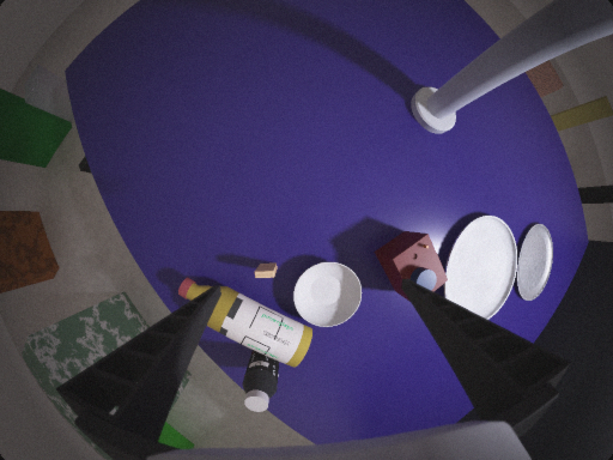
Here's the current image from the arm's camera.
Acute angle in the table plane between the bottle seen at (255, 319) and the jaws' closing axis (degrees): 30
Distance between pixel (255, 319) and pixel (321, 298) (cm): 11.0
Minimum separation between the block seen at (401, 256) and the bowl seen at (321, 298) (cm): 4.6
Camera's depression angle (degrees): 86
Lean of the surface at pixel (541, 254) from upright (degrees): 89
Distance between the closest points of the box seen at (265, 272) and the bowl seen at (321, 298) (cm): 3.3
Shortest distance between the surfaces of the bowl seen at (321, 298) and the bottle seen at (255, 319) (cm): 0.7
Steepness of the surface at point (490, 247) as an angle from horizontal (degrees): 0
